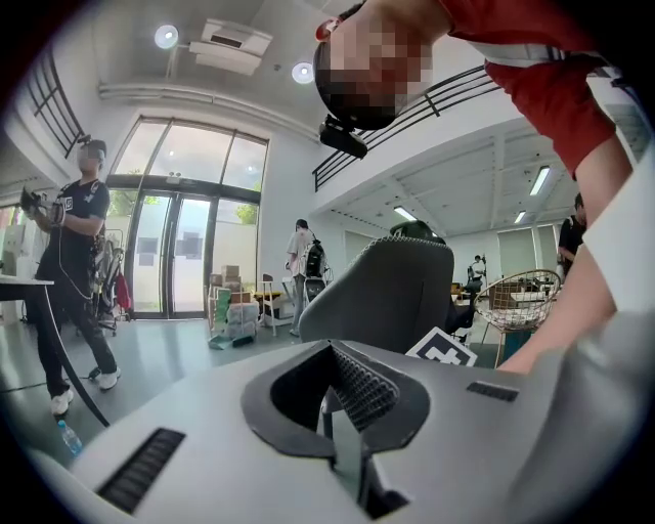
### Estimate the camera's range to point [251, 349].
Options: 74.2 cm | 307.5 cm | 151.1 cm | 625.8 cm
151.1 cm

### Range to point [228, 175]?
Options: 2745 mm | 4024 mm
2745 mm

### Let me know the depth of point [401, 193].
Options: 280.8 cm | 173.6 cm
280.8 cm

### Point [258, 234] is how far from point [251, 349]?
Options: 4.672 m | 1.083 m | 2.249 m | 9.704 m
2.249 m

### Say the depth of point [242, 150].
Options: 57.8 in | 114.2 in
114.2 in

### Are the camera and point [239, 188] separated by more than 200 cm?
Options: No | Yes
Yes

